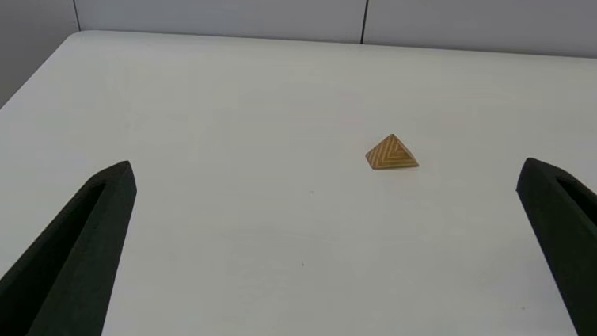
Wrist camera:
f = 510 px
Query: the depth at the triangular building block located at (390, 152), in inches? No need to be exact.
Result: 19 in
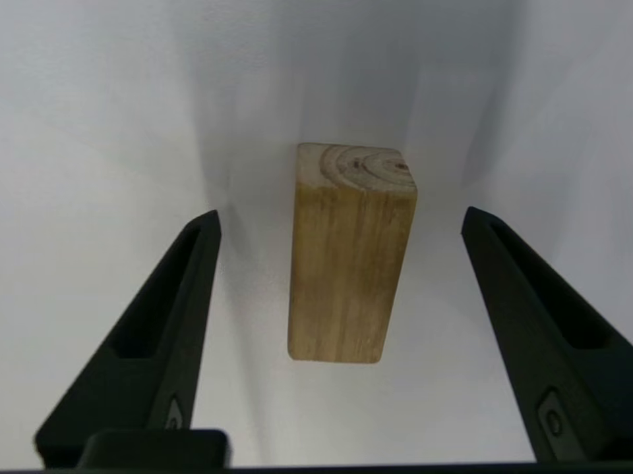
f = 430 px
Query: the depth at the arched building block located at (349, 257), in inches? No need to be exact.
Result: 4 in
